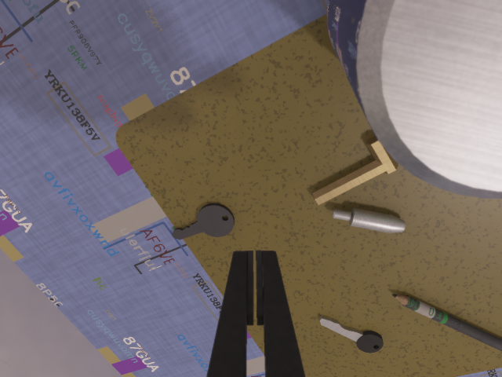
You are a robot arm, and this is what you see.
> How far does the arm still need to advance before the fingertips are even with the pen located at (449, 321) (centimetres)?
4.6 cm along the approach axis.
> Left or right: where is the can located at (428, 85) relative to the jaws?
Right for the can located at (428, 85).
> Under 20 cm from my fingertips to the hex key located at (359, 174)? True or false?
True.
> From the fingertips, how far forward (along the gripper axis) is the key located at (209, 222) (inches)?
Around 2.9 in to go.
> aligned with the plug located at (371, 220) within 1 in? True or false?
False.
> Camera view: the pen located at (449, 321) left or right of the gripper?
Right, as far as I can tell.
